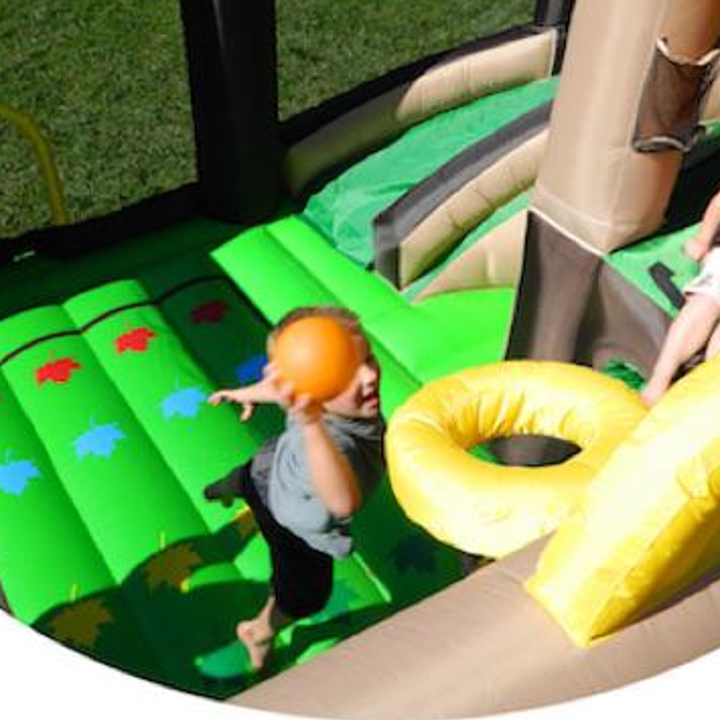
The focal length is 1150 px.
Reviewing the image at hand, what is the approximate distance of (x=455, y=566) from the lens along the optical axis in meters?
3.36

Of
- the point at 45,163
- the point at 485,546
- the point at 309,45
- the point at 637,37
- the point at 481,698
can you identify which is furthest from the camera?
the point at 309,45

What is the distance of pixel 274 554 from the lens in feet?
9.31

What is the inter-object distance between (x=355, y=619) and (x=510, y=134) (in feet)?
6.27

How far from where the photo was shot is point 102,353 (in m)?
3.93

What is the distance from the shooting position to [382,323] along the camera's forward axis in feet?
13.4

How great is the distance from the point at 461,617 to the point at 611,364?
185 cm

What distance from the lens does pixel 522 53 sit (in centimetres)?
473

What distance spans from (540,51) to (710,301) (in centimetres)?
193

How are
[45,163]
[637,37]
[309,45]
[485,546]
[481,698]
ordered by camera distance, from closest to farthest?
1. [481,698]
2. [485,546]
3. [637,37]
4. [45,163]
5. [309,45]

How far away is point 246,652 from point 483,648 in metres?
1.30

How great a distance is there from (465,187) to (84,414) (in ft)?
5.02

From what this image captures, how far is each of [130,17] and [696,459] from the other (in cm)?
530

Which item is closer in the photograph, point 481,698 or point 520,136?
point 481,698

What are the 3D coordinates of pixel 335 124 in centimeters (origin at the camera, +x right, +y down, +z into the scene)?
(-10, -93, 452)

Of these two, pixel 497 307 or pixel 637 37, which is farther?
pixel 497 307

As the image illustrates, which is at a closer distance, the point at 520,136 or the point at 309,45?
the point at 520,136

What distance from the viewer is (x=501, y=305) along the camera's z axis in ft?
13.6

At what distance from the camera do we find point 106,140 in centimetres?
545

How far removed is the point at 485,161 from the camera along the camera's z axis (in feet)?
13.6

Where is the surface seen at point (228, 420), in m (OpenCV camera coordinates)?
(-0.42, 0.19, 3.68)

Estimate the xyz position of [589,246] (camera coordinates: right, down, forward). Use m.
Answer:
(0.70, -0.35, 3.50)

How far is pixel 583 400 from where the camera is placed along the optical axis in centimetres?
292
